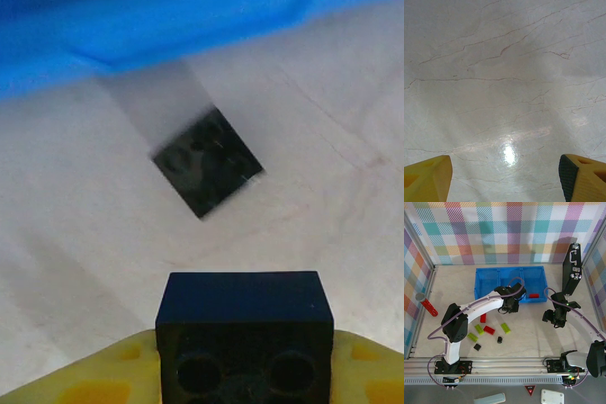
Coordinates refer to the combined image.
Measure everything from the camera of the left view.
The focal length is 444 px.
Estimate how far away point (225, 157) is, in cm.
16.4
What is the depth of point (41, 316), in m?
0.191
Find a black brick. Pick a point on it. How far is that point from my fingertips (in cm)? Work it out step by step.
Where the fingertips would meet: at (246, 358), depth ≈ 9.3 cm
Black brick: at (243, 309), depth ≈ 8.5 cm
Ahead = object depth − fingertip depth = 8.5 − 9.3 = -0.8 cm
Right of the fingertips ≈ -0.1 cm
Down from the fingertips ≈ -1.3 cm
Straight-line distance = √(ahead² + right² + down²) = √((-0.8)² + (-0.1)² + (-1.3)²) = 1.5 cm
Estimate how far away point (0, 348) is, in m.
0.192
